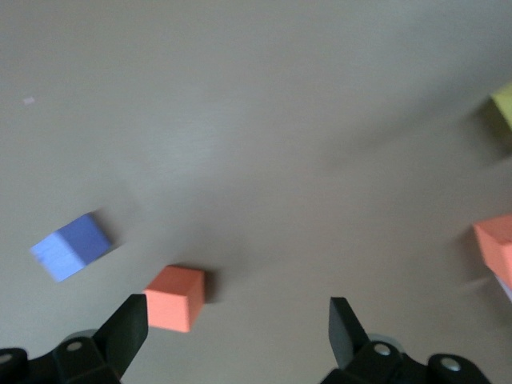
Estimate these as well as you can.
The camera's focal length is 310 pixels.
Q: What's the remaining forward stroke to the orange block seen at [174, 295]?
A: roughly 0.226 m
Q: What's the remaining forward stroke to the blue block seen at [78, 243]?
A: roughly 0.259 m
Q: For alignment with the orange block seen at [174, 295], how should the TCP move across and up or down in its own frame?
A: left 0.098 m and down 0.087 m
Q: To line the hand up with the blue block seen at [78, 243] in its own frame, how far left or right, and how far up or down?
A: left 0.239 m and down 0.027 m
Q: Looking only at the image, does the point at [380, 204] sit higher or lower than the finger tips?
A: higher
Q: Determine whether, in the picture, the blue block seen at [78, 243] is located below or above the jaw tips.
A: above
